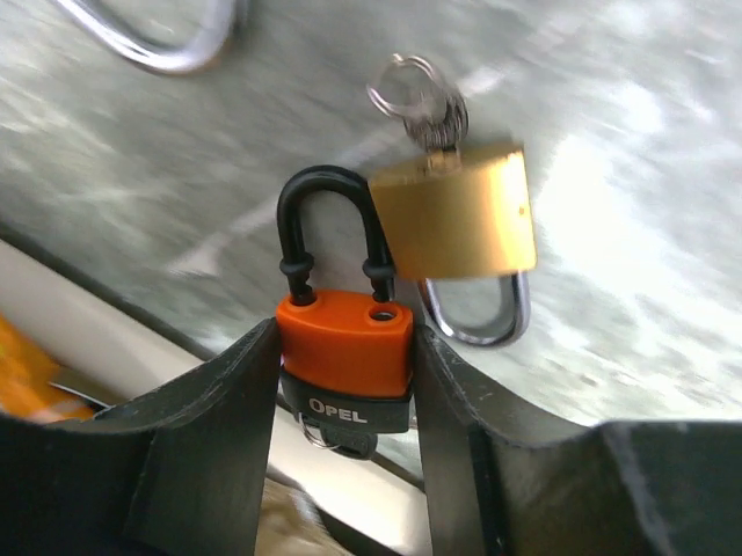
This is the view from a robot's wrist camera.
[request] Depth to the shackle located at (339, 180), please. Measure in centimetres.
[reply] 11.8 cm
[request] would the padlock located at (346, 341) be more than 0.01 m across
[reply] yes
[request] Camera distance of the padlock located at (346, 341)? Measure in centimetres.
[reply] 12.8 cm
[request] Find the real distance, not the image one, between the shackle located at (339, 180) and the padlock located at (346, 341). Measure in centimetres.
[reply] 4.4 cm
